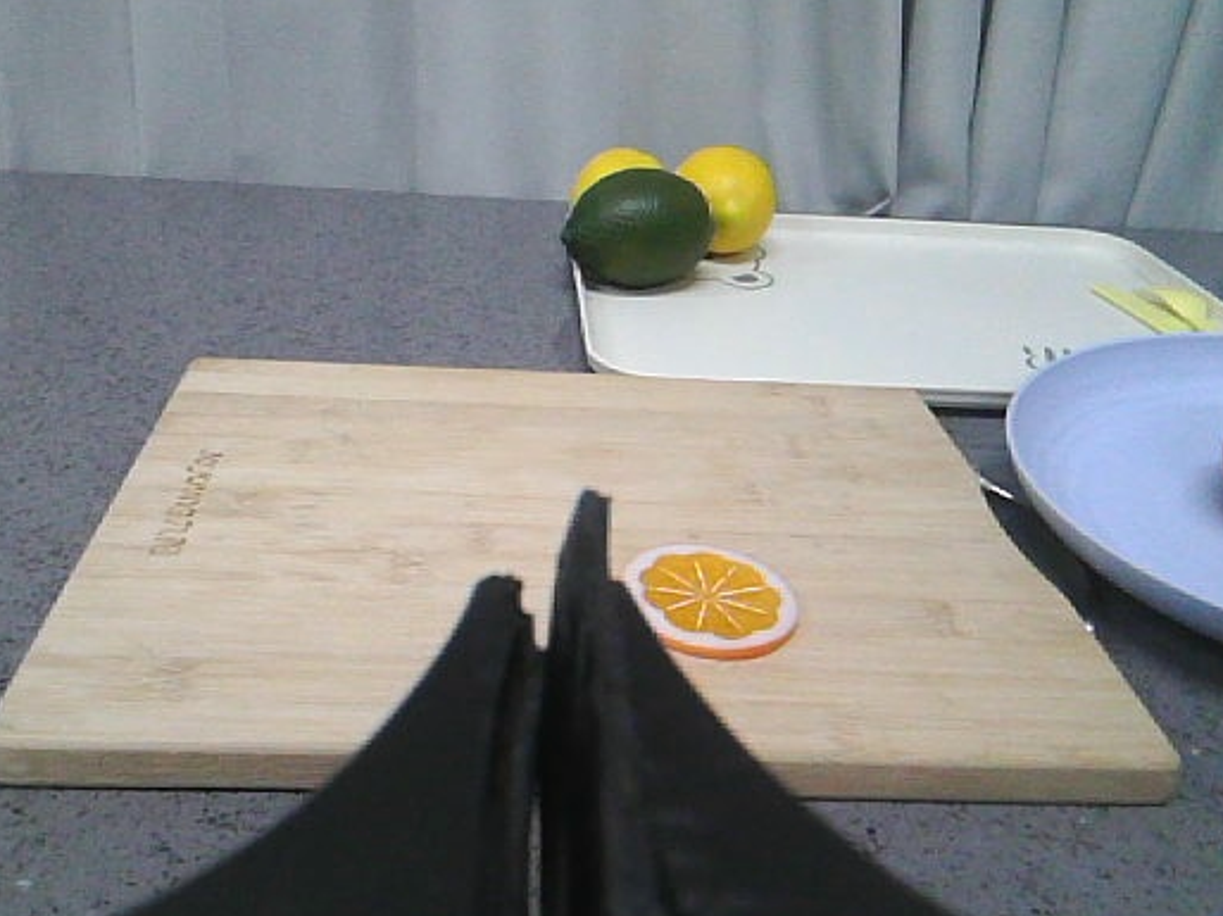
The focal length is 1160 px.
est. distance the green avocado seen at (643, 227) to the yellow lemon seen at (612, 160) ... 10.8 cm
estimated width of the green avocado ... 7.8 cm
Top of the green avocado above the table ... 6.4 cm
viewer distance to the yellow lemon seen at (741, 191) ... 70.7 cm
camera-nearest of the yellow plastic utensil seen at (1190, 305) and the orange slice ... the orange slice
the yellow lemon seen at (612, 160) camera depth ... 73.7 cm
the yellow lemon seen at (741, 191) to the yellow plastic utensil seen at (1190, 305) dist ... 27.1 cm
